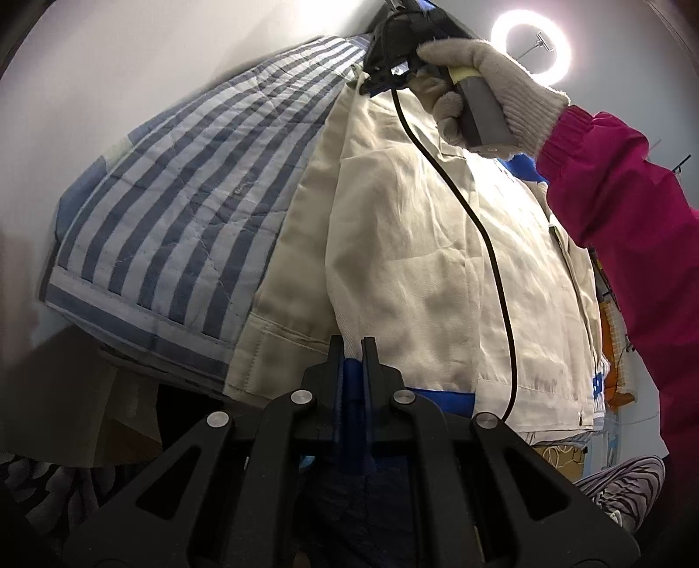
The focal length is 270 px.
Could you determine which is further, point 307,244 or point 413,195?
point 413,195

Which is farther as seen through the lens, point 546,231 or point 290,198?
point 546,231

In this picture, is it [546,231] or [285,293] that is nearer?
[285,293]

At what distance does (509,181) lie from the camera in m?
0.475

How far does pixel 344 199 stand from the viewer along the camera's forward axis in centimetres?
18.3

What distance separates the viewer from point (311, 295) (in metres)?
0.152

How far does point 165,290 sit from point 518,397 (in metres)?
0.297

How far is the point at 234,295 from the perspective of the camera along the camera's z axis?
145 millimetres

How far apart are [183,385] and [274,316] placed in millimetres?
70

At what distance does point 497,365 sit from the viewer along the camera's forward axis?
0.207 metres

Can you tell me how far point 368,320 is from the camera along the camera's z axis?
0.491 ft

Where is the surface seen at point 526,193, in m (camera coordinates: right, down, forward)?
(0.408, -0.194, 0.501)

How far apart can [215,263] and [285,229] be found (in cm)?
4.9

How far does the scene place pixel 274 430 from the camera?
61 millimetres

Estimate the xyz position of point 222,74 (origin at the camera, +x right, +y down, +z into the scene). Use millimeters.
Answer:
(-152, -245, 230)

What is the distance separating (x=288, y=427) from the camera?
6.3 cm

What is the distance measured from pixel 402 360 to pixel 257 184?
15.9 cm

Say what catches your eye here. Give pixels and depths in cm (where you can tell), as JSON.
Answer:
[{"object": "blue-and-white striped quilt", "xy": [188, 210], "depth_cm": 15.1}, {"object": "ring light", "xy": [531, 46]}, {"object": "large cream jacket", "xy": [420, 245], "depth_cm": 19.4}, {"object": "shoe", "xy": [625, 490]}]
